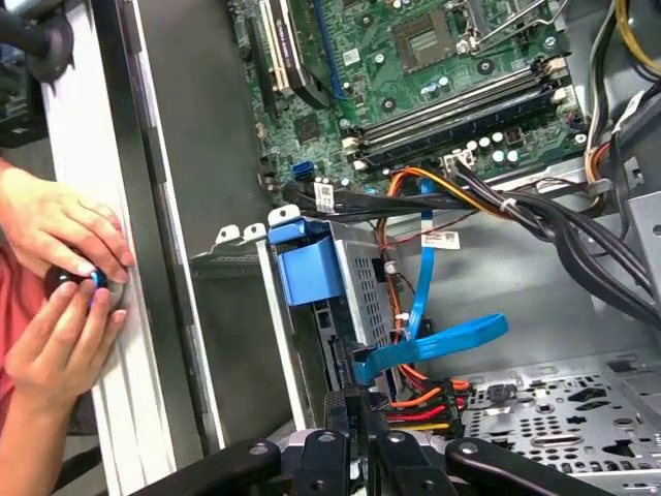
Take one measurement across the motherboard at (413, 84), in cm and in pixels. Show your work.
Actual size ≈ 25.0 cm
Opposite edges: (252, 102), (565, 68)
Apparent size = √((565 - 252)² + (102 - 68)²) = 315 px
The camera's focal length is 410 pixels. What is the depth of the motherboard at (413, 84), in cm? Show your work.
Depth = focal length × actual size / apparent size = 410 × 25.0 / 315 = 32.5 cm
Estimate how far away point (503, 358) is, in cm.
30.9
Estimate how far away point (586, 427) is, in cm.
20.3
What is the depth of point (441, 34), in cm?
31.1
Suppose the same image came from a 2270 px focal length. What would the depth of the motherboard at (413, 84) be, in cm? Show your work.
Depth = focal length × actual size / apparent size = 2270 × 25.0 / 315 = 180.2 cm
